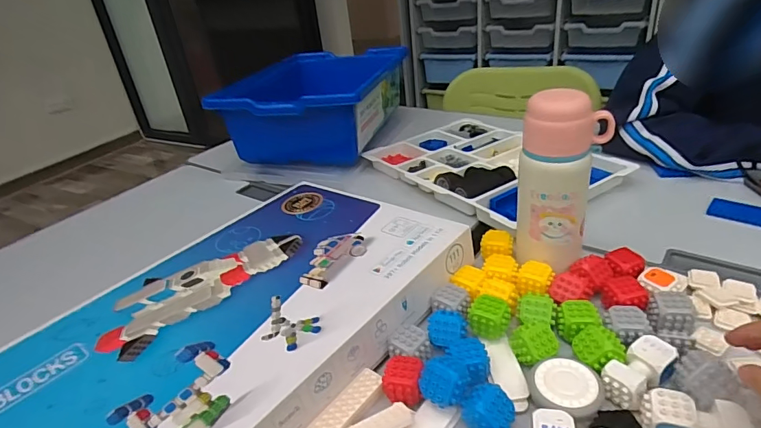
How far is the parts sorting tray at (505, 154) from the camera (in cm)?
78.0
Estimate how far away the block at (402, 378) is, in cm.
40.8
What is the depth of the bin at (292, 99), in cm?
96.0
